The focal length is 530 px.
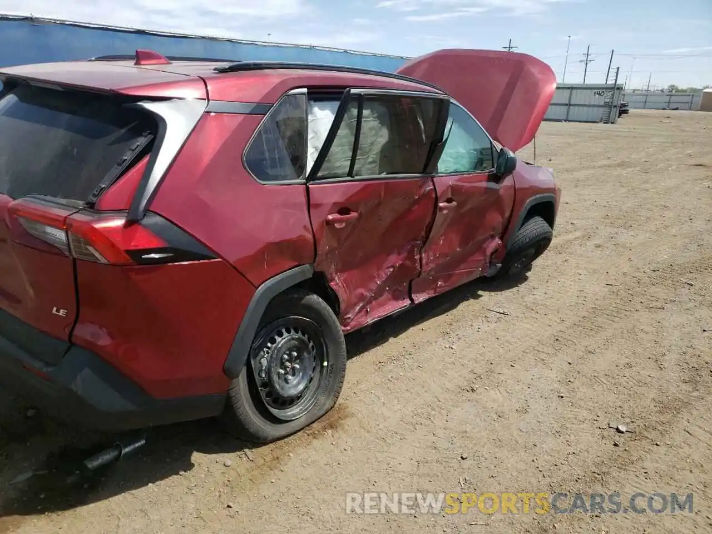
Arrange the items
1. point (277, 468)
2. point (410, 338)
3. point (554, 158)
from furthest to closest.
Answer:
point (554, 158) > point (410, 338) > point (277, 468)

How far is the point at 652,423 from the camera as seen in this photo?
10.8ft

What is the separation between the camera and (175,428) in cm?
304

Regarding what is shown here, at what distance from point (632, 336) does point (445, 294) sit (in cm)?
165

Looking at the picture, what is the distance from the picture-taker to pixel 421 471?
2.82 metres

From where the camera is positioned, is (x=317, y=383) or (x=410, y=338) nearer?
(x=317, y=383)

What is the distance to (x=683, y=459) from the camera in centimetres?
298

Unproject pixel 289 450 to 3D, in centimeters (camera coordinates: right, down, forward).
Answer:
(-37, 102, 295)

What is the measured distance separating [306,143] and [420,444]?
182 centimetres

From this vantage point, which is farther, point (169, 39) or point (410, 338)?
point (169, 39)

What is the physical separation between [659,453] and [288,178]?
102 inches

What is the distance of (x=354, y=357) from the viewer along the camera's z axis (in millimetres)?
3941

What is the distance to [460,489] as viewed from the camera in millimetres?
2715

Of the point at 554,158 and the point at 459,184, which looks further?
the point at 554,158

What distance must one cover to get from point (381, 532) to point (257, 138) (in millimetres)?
1964

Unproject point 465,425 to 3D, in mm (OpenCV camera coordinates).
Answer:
(668, 962, 3229)

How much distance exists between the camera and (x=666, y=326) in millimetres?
4574

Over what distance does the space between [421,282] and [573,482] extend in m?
1.77

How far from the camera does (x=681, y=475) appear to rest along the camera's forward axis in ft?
9.39

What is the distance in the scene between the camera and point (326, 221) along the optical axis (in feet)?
9.81

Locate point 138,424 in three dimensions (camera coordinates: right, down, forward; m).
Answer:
(-0.98, 0.71, 2.39)

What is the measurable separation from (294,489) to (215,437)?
61cm

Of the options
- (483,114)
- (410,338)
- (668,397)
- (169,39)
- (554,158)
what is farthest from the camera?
(554,158)
